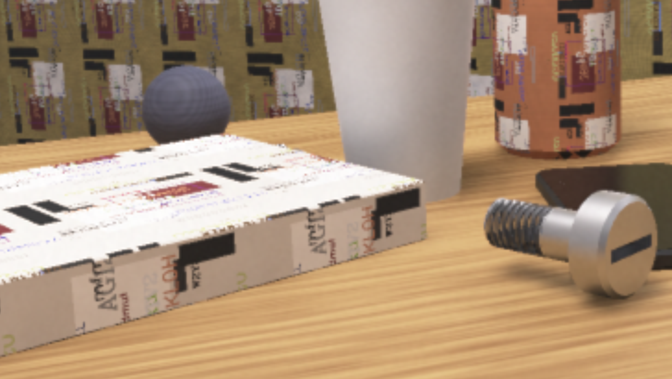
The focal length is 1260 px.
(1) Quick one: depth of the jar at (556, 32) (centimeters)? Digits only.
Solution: 65.2
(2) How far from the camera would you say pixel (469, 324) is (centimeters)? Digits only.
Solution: 43.7
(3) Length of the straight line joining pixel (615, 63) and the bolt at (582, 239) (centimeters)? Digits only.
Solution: 25.5
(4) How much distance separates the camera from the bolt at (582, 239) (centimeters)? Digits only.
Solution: 44.0
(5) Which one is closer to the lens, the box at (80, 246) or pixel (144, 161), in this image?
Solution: box at (80, 246)
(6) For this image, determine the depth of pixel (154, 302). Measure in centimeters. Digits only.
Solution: 46.4
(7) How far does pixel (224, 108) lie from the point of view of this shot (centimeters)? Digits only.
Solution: 72.6
